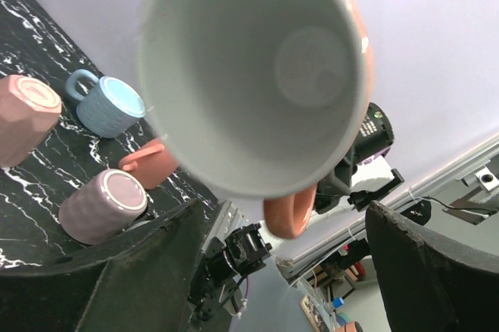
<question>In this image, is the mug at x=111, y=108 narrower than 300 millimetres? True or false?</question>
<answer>true</answer>
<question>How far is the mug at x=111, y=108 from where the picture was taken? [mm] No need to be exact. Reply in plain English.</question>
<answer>561 millimetres, roughly.</answer>
